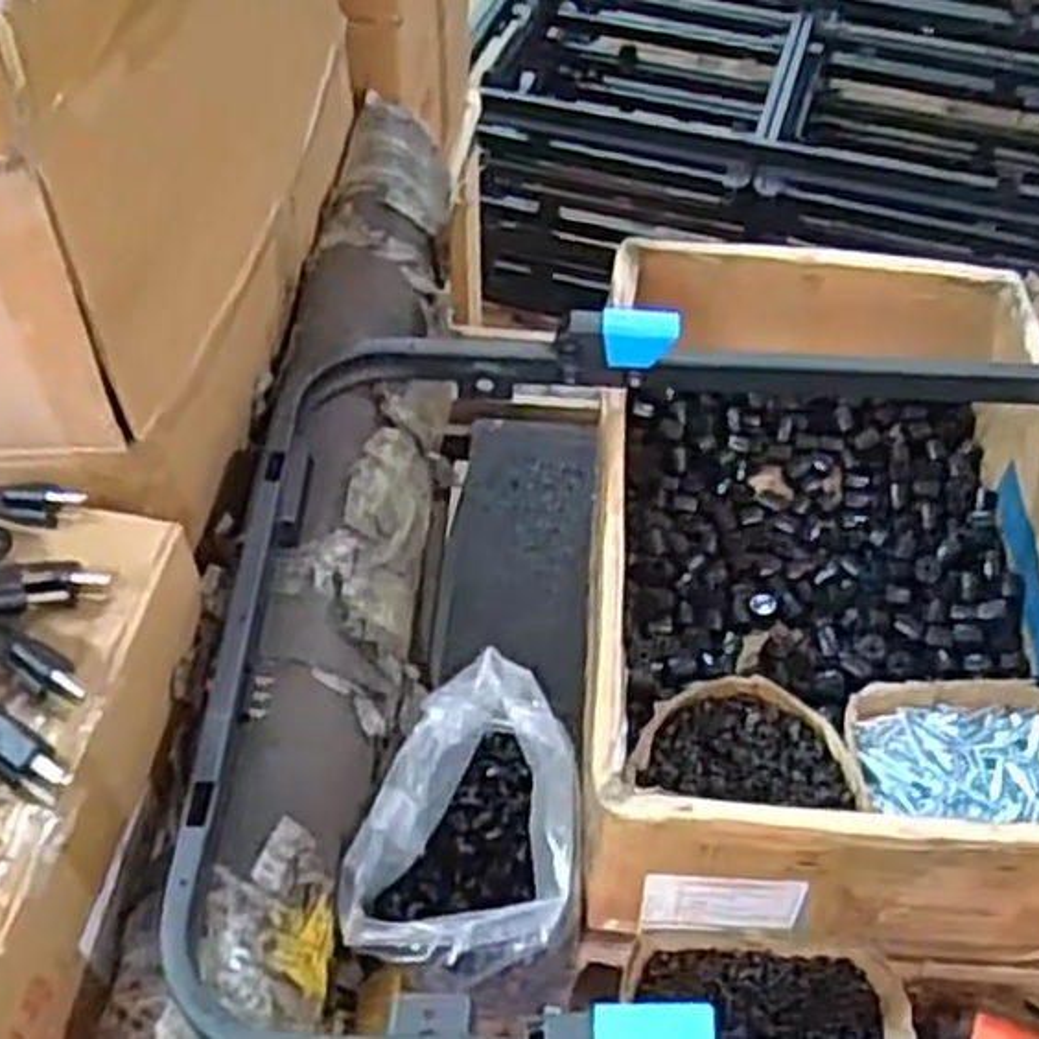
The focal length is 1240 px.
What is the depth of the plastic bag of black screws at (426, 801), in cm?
78.1
